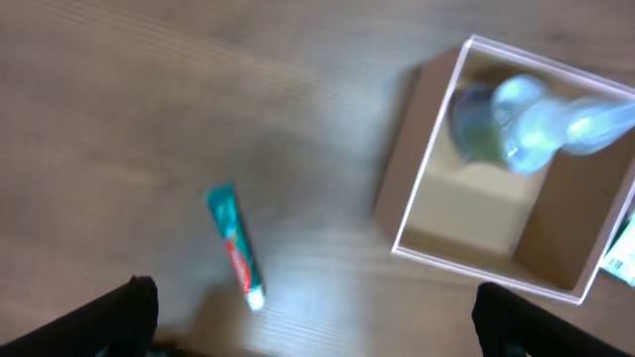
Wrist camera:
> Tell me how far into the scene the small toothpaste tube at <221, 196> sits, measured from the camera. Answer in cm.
about 36.8 centimeters
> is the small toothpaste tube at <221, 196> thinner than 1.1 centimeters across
nope
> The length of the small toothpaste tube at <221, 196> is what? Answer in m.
about 0.154 meters
